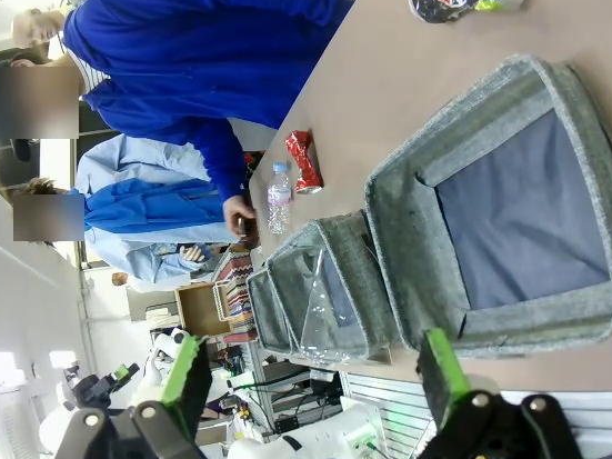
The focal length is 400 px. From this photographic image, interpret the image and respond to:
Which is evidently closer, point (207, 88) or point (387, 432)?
point (207, 88)

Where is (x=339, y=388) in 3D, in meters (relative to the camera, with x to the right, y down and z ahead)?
(0.213, 1.017, 2.420)

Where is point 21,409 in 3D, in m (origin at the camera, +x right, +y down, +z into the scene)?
(-2.194, 1.394, 2.305)

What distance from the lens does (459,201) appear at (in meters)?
0.44

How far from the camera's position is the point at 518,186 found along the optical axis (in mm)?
359

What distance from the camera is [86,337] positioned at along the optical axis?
493.1 centimetres

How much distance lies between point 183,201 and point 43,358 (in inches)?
122.21

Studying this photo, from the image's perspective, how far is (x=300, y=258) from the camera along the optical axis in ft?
2.74

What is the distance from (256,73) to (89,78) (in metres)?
0.38

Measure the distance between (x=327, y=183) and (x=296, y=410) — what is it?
205.7cm

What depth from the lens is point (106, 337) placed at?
514.3cm

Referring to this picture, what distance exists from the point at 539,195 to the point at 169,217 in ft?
3.88

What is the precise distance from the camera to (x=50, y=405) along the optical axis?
9.528 ft

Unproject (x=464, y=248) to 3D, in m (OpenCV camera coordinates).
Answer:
(0.187, 0.022, 0.445)

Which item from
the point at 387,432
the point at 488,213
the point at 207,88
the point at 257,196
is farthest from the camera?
the point at 257,196

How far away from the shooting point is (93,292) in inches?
207.10

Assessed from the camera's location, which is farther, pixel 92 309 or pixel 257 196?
pixel 92 309

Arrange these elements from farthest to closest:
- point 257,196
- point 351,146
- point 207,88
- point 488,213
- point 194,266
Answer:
1. point 194,266
2. point 257,196
3. point 207,88
4. point 351,146
5. point 488,213

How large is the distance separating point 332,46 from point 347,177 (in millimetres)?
239

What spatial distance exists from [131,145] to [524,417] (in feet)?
4.66

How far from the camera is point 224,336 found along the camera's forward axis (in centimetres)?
255.1

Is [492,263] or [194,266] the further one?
[194,266]

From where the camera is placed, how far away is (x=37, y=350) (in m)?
3.03
